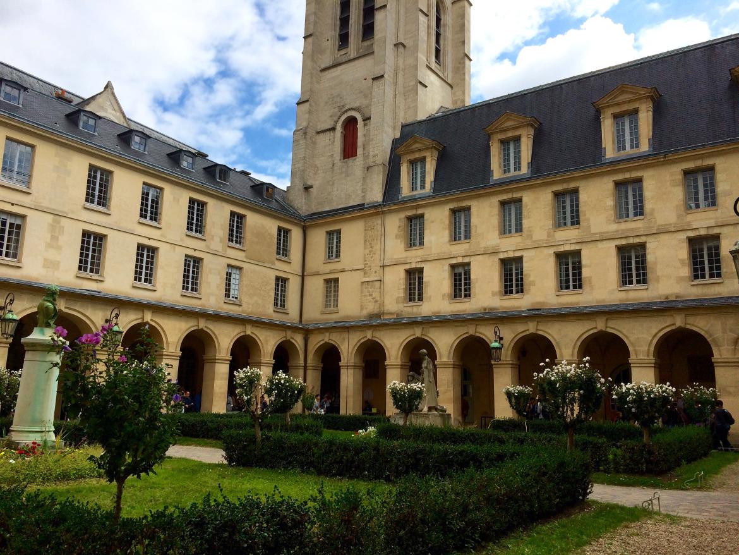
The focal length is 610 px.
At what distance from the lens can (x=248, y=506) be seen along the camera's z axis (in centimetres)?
636

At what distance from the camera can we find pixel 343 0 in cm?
3922

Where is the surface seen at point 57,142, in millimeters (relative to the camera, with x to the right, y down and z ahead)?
(-12227, -5279, 23984)

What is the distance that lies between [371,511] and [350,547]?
534 mm

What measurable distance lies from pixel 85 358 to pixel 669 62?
27759 millimetres

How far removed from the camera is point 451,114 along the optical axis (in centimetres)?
3272

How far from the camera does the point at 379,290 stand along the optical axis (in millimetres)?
31078

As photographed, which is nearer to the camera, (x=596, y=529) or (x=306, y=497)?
(x=596, y=529)

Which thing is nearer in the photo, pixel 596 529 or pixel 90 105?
pixel 596 529

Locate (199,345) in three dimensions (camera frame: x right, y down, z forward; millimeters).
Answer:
(-9003, 3591, 32406)

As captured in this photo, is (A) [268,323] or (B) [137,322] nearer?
(B) [137,322]

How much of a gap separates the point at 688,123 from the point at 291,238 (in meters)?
20.0

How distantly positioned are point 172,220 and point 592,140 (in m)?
19.1

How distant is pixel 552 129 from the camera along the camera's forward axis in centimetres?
2856

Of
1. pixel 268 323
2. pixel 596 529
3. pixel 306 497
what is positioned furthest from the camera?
pixel 268 323

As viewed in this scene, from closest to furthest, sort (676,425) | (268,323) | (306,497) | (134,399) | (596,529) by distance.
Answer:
(134,399)
(596,529)
(306,497)
(676,425)
(268,323)

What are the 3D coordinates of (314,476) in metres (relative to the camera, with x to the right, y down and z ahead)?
(-1.18, 4.26, 13.10)

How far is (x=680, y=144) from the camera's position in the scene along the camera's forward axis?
24.6m

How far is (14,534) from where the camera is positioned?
5.23 meters

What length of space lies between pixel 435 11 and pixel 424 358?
27138 mm

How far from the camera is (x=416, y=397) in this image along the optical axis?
65.4 feet

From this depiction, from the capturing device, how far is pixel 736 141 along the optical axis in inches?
904

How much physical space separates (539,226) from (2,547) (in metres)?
24.8
